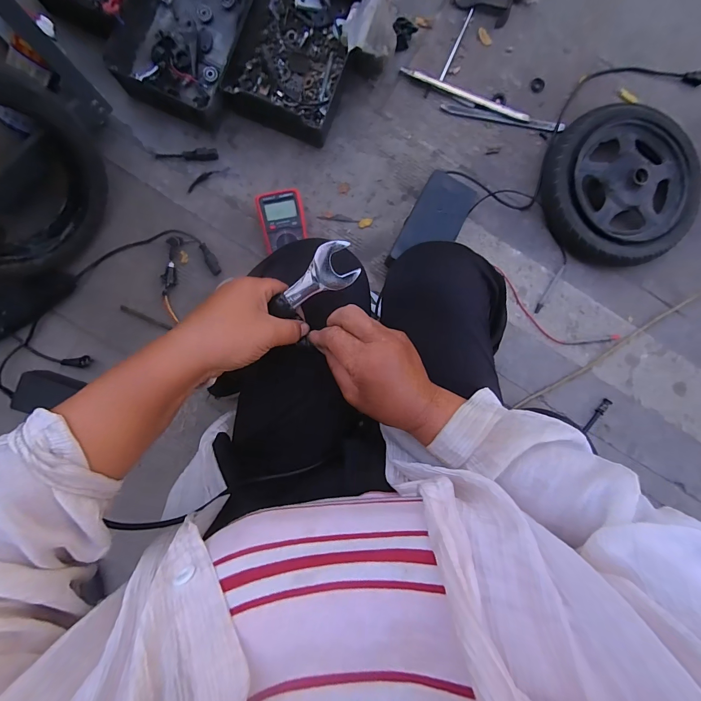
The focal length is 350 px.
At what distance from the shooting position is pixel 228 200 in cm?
76.2

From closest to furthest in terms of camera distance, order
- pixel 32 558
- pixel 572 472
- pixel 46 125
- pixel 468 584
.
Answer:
1. pixel 468 584
2. pixel 32 558
3. pixel 572 472
4. pixel 46 125

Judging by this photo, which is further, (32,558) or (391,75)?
(391,75)

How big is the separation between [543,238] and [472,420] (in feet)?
2.283

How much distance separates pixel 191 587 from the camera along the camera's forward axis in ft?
0.635

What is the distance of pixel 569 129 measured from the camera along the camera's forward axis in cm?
77.2

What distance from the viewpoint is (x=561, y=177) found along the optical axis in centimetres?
75.1

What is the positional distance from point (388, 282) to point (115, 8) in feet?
2.600

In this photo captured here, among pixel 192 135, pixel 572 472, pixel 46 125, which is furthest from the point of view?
pixel 192 135

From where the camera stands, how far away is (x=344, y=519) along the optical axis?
0.745ft

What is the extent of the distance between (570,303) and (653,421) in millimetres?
355

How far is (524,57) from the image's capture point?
80.2 cm

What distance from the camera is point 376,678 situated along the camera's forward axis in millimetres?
164

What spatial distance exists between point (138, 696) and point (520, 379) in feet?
2.667

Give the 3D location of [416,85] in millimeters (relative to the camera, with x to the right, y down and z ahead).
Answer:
(150, -605, 790)

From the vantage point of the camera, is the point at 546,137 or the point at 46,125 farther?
the point at 546,137

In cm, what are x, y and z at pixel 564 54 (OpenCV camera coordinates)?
(50.1, -69.3, 81.1)

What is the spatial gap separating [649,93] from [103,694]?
1.339m

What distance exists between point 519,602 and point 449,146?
86.2 cm

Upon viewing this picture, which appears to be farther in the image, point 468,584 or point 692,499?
point 692,499

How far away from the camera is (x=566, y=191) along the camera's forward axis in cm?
75.1

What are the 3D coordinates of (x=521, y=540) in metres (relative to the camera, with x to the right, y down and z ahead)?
(0.097, 0.107, 0.196)

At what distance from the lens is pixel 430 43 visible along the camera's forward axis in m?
0.786
